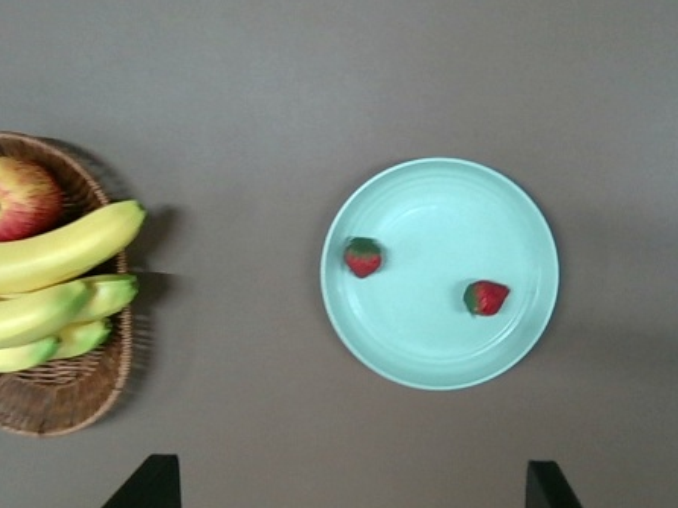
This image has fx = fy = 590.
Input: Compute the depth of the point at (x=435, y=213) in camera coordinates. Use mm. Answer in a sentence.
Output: The point at (x=435, y=213) sits about 507 mm away.
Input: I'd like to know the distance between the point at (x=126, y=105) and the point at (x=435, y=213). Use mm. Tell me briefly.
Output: Roughly 292 mm.
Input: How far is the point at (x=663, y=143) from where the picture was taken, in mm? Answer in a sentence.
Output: The camera is 469 mm from the point at (x=663, y=143).
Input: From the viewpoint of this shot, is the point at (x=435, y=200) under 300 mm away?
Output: no
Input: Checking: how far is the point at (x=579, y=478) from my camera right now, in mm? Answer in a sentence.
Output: The point at (x=579, y=478) sits about 523 mm away.
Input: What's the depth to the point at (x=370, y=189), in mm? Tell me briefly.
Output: Looks like 500 mm.
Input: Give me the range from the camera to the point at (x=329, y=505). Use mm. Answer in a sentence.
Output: The camera is 572 mm from the point at (x=329, y=505).
